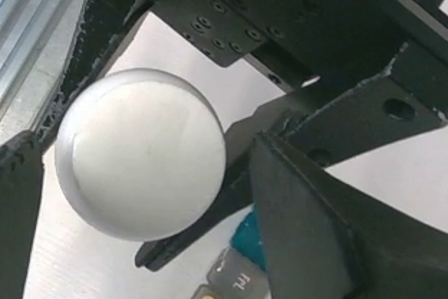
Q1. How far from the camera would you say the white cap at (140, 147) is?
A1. approx. 14.0 centimeters

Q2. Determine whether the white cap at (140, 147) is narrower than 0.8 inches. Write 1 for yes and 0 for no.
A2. 0

